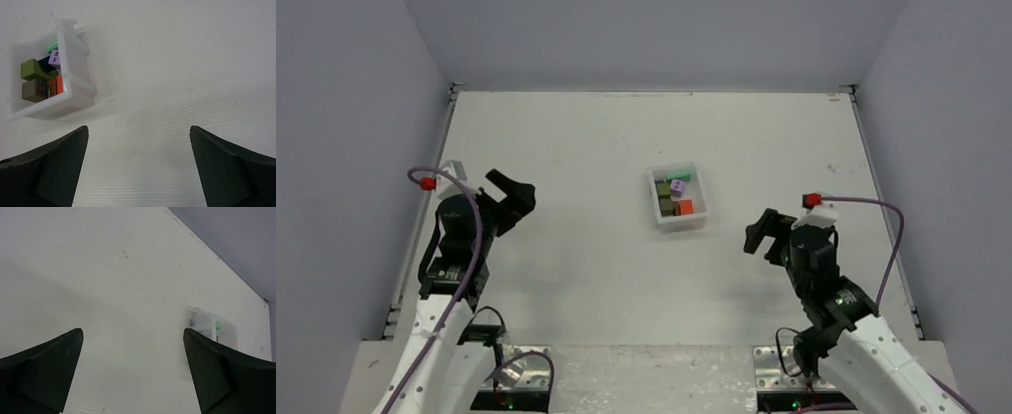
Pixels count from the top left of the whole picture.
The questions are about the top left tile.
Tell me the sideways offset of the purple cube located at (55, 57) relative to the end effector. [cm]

left 16.4

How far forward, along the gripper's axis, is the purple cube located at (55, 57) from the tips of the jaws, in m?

0.194

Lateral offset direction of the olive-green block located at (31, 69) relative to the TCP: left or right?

left

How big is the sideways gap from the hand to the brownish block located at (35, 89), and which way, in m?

left 0.175

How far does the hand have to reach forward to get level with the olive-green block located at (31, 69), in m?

0.154

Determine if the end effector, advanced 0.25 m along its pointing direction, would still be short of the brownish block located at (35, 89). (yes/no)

no

